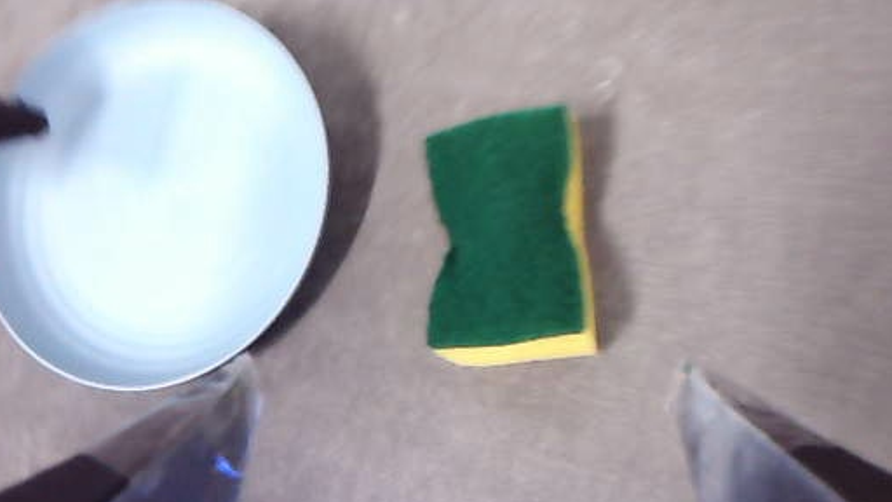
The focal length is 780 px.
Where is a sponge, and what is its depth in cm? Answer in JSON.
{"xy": [514, 293], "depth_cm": 30.6}
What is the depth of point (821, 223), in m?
0.30
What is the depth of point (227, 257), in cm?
41.0
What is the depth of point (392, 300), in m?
0.37
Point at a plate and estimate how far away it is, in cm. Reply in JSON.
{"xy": [147, 232], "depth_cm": 44.0}
